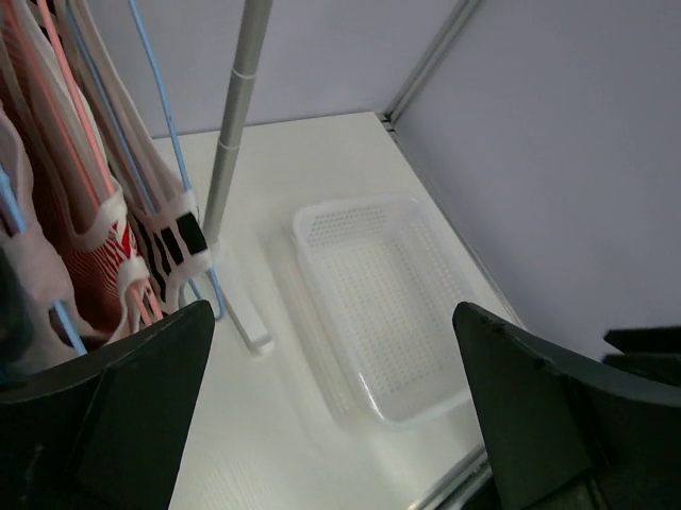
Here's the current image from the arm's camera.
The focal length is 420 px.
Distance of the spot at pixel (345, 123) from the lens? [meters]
Around 0.926 meters.
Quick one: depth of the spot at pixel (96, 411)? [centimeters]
The depth is 7.9 centimeters.
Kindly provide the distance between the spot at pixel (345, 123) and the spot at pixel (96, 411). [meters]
Looks like 0.911 meters.
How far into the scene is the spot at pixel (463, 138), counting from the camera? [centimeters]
90.7 centimeters, roughly.
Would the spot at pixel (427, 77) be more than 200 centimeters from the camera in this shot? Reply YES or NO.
NO
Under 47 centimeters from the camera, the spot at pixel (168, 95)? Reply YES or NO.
NO
